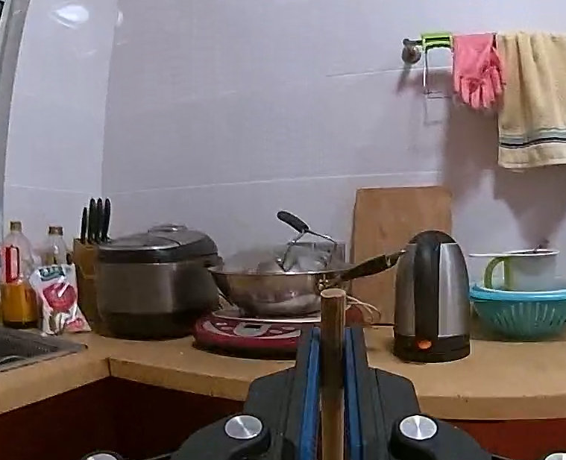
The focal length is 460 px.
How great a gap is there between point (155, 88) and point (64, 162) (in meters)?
0.410

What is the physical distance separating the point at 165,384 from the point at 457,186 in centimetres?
85.7

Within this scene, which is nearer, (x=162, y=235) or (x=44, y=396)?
(x=44, y=396)

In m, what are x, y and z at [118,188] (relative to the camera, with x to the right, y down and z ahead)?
(-0.597, -0.145, 1.586)

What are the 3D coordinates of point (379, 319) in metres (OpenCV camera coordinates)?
(0.237, 0.224, 1.116)

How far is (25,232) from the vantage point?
1109 mm

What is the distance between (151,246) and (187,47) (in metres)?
0.828

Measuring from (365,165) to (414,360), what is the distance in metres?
0.622

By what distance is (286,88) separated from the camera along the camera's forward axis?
1.340 m

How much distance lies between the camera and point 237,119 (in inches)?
55.23

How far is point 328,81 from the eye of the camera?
1289 mm

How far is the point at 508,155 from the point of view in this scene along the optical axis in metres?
1.031

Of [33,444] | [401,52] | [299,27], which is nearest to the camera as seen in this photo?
[33,444]

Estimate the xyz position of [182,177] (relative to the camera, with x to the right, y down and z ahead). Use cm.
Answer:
(-33.0, -16.9, 147.5)

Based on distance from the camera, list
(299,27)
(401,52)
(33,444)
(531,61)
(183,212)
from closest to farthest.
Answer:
1. (33,444)
2. (531,61)
3. (401,52)
4. (299,27)
5. (183,212)

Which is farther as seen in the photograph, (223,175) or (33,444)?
(223,175)

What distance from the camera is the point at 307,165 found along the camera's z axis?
1.309 metres

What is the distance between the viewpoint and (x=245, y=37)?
139.9 centimetres

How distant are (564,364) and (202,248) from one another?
0.832m

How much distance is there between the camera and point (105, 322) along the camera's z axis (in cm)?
102.5

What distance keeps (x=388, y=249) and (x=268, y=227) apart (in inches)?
14.55

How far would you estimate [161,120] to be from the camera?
152.1cm

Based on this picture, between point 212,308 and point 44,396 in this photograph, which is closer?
point 44,396
